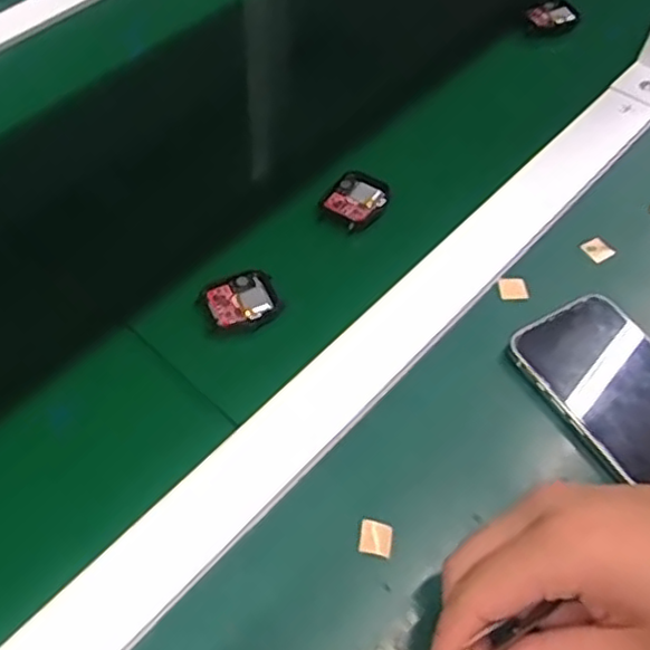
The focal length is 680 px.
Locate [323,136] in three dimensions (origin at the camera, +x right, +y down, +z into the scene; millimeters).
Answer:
(-7, -273, 978)

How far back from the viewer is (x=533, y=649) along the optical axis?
0.934 feet

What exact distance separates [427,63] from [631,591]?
76.2cm

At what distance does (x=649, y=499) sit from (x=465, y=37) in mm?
714

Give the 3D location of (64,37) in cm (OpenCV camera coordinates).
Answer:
(-38.2, -42.0, 93.6)

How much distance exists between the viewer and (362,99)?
36.77 inches

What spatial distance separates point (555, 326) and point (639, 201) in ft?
0.452

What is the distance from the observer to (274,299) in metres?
0.413

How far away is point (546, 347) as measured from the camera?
1.306ft

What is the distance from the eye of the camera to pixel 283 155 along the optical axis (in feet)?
3.298

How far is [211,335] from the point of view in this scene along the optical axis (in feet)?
1.325

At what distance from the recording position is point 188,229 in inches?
42.97

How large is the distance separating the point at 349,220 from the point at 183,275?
2.294 feet

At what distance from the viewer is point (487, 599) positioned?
0.895ft

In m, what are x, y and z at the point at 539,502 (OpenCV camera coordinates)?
(0.084, 0.070, 0.289)

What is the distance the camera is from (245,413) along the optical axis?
377mm
